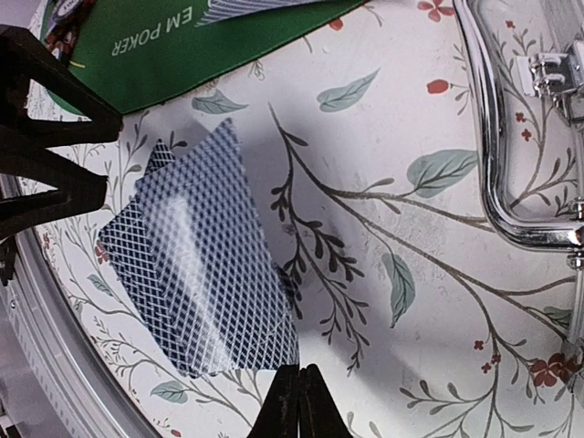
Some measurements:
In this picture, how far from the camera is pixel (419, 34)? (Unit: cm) 9.8 cm
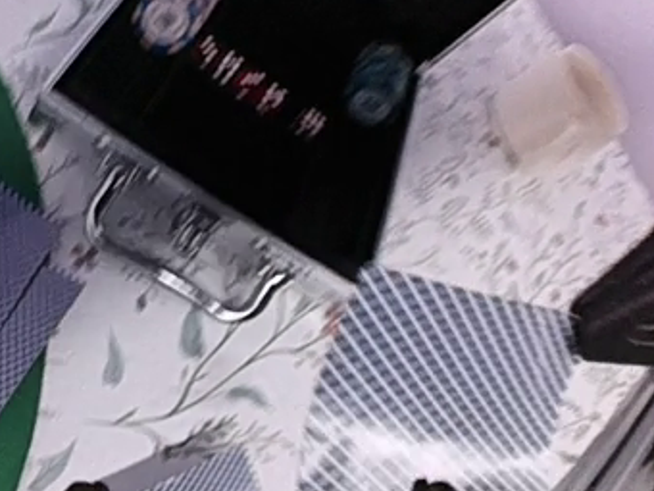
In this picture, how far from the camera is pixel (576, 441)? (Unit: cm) 47.1 cm
